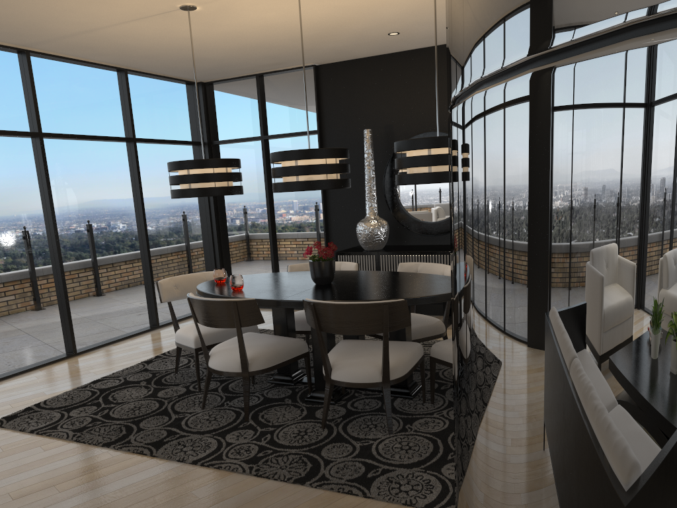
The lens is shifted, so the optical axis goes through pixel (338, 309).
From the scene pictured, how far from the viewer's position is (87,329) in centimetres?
573

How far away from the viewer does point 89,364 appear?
527cm

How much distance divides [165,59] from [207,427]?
3.88 meters

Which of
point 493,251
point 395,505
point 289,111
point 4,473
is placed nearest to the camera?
point 493,251

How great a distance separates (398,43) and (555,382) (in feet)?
19.5

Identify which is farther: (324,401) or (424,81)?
(424,81)

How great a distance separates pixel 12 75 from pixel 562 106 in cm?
582

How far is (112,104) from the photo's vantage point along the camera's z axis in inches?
232

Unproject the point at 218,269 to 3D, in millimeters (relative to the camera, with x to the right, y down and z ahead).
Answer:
(-917, -309, 4458)

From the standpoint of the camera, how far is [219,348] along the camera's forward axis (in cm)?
392

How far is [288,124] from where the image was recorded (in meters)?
6.64

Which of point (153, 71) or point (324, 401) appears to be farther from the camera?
point (153, 71)

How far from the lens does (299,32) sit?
498 centimetres

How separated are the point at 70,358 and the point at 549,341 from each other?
5.84 meters

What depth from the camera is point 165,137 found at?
6563 mm

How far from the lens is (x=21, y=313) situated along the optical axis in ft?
16.8

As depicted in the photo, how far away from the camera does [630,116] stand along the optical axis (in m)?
0.22

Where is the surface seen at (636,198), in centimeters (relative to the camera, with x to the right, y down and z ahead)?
(12, -4, 23)

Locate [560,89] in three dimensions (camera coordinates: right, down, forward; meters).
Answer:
(0.10, -0.10, 0.25)

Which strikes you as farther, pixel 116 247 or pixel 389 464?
pixel 116 247

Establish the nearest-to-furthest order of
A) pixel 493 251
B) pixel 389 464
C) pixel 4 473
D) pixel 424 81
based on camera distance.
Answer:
pixel 493 251
pixel 389 464
pixel 4 473
pixel 424 81

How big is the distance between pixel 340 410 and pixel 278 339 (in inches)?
25.0

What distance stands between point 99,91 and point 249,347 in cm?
353
